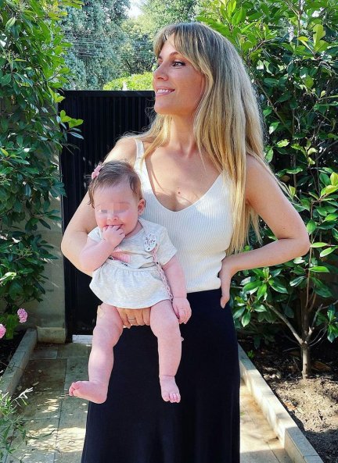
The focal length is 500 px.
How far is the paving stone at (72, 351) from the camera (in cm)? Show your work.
Endpoints: (57, 350), (89, 350)
Actual size ≈ 27.2 cm
Size in the image = 89 − 57 = 32 px
Depth = focal length × actual size ÷ size in the image = 500 × 27.2 ÷ 32 = 425.0 cm
